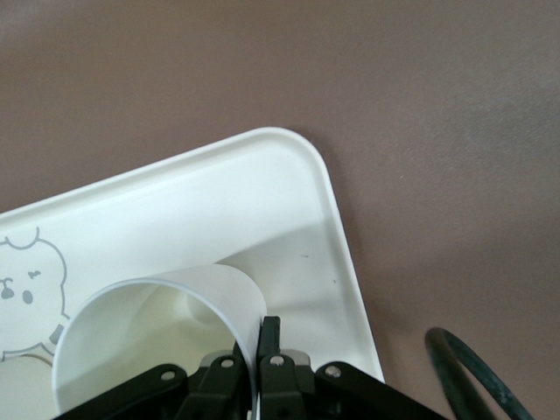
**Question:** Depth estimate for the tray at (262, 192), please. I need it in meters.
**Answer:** 0.200 meters.

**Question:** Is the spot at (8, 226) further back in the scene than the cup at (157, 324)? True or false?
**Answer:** True.

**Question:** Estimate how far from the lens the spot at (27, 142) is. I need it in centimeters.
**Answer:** 23.2 centimeters.

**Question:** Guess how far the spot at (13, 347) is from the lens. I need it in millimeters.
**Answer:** 243 millimeters.

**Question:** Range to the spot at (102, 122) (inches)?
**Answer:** 8.7 inches.

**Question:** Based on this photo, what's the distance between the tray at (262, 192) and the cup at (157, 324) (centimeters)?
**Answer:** 9.2 centimeters.

